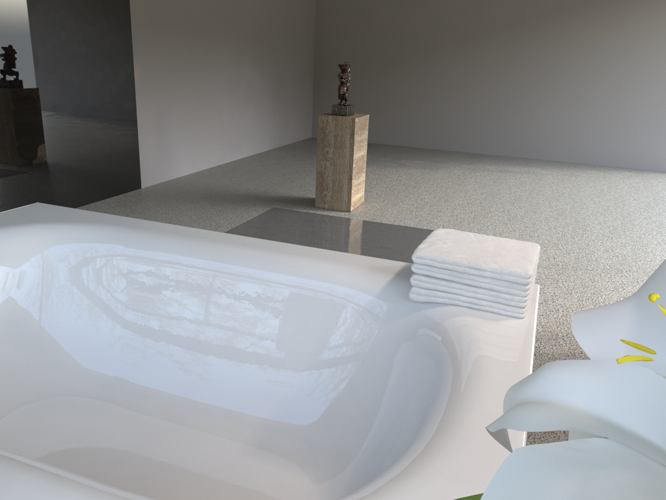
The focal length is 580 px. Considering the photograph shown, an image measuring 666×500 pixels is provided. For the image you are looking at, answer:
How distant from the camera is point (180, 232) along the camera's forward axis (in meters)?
2.06

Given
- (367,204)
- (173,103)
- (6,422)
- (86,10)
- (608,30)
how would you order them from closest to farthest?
(6,422), (86,10), (367,204), (173,103), (608,30)

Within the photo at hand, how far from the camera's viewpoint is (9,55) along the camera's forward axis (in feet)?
11.3

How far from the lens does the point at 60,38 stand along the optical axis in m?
3.78

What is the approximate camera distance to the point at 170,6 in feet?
15.7

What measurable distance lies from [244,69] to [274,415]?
16.3 ft

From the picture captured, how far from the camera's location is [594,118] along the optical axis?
673 centimetres

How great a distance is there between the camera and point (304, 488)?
154 cm

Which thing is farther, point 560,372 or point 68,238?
point 68,238

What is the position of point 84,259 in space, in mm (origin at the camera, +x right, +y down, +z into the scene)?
(-876, 54, 2036)

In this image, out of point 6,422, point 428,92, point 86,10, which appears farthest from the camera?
point 428,92

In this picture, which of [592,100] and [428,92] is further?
[428,92]

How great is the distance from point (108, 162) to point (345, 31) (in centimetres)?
419

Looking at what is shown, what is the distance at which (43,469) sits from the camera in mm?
906

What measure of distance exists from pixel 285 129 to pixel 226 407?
5.76m

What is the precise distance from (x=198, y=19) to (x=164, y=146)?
47.6 inches

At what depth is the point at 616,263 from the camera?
11.4 ft

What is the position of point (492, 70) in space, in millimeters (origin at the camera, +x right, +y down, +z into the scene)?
(1931, -2097, 6975)

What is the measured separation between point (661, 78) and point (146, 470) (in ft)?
22.3

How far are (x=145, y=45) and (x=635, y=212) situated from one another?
4171 mm

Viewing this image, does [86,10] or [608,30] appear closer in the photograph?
[86,10]

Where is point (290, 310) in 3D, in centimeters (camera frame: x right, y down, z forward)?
(-13, 21, 181)

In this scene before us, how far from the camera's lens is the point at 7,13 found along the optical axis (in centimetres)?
339
